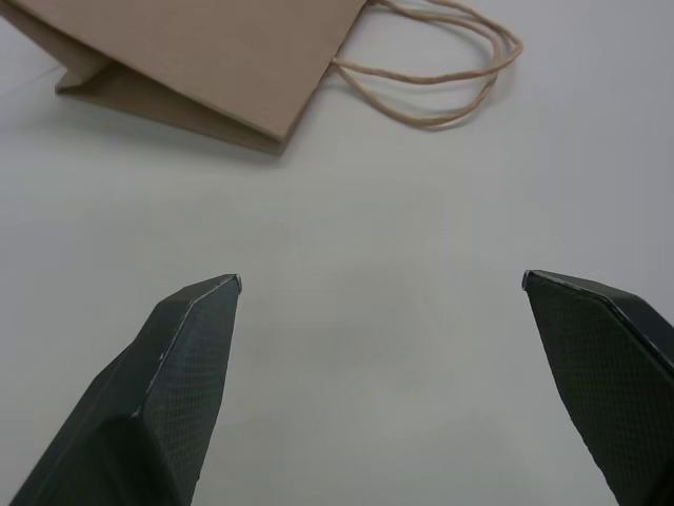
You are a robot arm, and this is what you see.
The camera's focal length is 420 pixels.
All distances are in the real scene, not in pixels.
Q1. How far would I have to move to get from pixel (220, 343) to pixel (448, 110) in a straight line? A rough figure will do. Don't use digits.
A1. Seven inches.

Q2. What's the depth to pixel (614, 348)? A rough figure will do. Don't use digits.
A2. Three inches.

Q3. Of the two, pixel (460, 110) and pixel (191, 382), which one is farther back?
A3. Pixel (460, 110).

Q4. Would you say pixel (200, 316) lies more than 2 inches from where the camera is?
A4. Yes.

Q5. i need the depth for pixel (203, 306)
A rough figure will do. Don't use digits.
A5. Three inches.

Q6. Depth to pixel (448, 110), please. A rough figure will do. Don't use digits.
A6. Nine inches.

